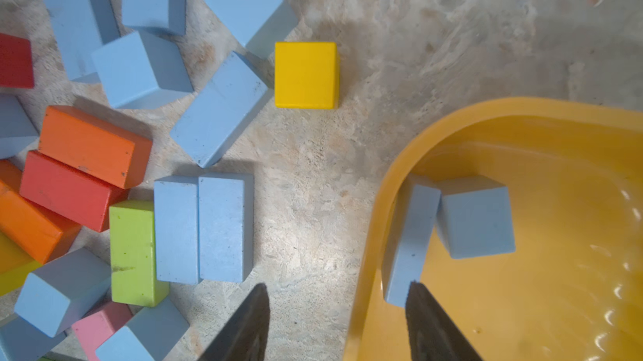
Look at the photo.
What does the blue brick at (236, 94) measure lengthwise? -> 6.1 cm
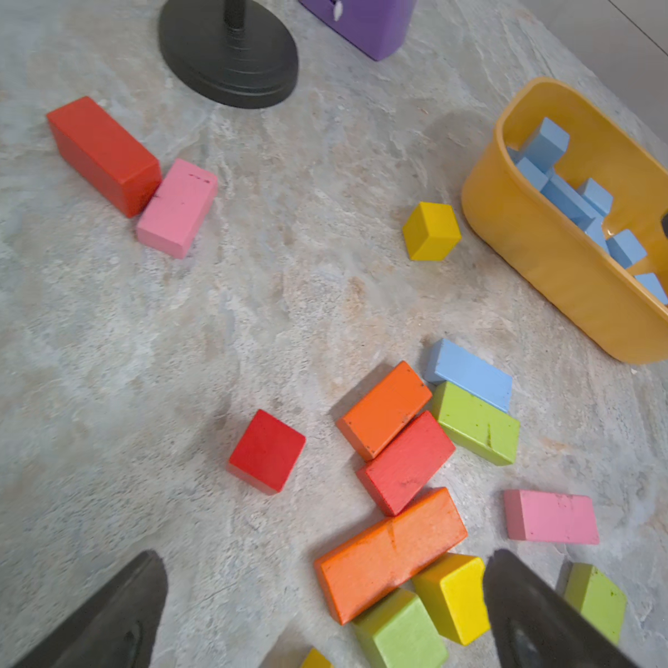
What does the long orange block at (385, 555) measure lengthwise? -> 8.5 cm
